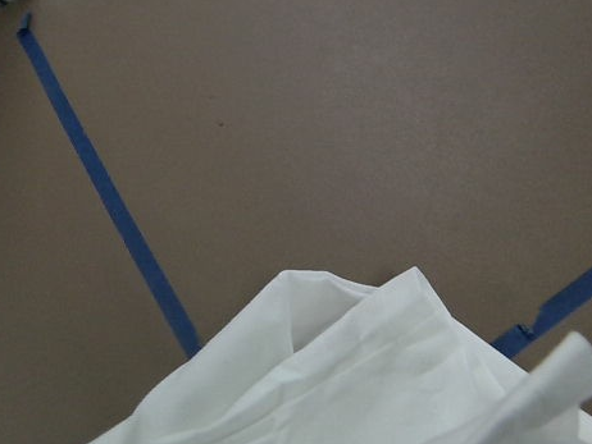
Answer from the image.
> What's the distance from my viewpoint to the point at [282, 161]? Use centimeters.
It's about 31.4 cm away.
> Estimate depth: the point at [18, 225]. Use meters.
Its depth is about 0.344 m.
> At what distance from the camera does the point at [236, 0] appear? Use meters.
It's 0.368 m away.
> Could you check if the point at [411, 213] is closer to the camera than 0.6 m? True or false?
true
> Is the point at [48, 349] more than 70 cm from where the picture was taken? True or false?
false
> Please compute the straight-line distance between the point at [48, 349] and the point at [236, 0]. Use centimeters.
Approximately 22.8 cm.
